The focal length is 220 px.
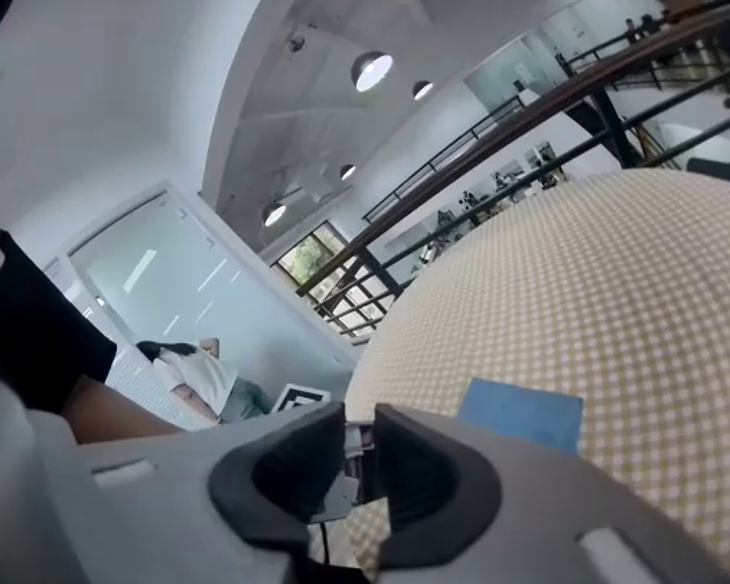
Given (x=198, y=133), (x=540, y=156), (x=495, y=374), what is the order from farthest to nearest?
(x=540, y=156), (x=198, y=133), (x=495, y=374)

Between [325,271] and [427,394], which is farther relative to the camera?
[325,271]

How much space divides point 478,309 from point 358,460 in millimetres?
395

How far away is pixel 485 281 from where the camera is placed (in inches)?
20.15

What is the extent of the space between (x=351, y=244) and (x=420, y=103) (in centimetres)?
642.4

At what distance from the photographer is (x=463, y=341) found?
0.43 meters

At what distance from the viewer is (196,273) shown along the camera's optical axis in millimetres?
1359

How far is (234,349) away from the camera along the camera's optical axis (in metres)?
1.39

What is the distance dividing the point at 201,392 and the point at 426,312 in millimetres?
1398

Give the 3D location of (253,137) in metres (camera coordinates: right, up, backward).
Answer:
(-2.060, 2.880, -3.279)

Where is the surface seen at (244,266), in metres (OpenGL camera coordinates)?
(-0.954, 0.209, -1.585)

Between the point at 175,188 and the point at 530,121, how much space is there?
2.30 metres

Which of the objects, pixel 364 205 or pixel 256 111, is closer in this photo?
pixel 256 111

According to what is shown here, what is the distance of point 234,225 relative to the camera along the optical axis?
14.503 ft

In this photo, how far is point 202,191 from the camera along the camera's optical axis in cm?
148.0

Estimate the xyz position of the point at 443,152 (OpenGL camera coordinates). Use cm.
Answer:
(234.8, 417.5, -565.8)

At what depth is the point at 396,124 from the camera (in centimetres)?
554.3

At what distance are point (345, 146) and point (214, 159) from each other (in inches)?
228.00

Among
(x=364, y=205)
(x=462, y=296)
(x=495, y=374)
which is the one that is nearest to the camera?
(x=495, y=374)

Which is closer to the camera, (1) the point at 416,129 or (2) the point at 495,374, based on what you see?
(2) the point at 495,374

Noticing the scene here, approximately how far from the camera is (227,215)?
4.12 metres

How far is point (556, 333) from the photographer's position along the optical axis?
27.8 centimetres

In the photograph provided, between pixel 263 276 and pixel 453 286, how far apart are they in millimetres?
1486
